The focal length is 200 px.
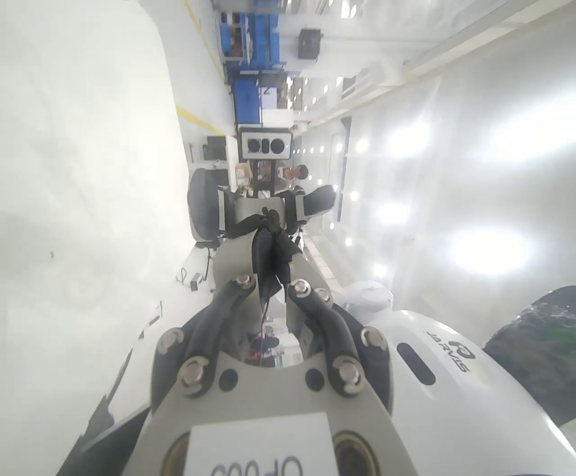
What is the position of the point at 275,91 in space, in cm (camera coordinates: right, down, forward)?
(-4.8, -388.2, 539.5)

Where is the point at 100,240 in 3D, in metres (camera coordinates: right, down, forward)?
(-0.262, 0.007, 0.298)

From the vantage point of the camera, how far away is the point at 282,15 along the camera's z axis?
394.1cm

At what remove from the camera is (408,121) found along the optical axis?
391.5cm

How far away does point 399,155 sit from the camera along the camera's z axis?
4123 mm

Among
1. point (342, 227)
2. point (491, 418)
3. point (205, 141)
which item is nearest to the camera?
point (491, 418)

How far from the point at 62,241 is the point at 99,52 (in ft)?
1.00

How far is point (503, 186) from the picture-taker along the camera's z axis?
2672 millimetres

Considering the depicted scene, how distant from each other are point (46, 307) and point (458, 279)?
176.66 inches

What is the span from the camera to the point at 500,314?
2788 mm

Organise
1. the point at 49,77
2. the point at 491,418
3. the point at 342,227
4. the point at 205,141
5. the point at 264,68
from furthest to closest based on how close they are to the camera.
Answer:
the point at 342,227
the point at 264,68
the point at 205,141
the point at 491,418
the point at 49,77

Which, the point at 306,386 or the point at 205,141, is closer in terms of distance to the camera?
the point at 306,386

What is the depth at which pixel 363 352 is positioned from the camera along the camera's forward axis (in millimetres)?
69

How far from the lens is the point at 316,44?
13.444 feet

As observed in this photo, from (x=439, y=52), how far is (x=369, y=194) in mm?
2610

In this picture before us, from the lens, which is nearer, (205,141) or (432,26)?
(205,141)

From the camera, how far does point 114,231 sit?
0.33 meters

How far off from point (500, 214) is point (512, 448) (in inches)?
147.29

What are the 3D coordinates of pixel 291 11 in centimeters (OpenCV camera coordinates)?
(28.3, -439.9, 393.9)

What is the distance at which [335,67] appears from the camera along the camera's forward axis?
4.38 m

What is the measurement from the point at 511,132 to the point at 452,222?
1334 millimetres

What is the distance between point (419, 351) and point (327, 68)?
18.638ft

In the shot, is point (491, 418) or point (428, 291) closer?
point (491, 418)
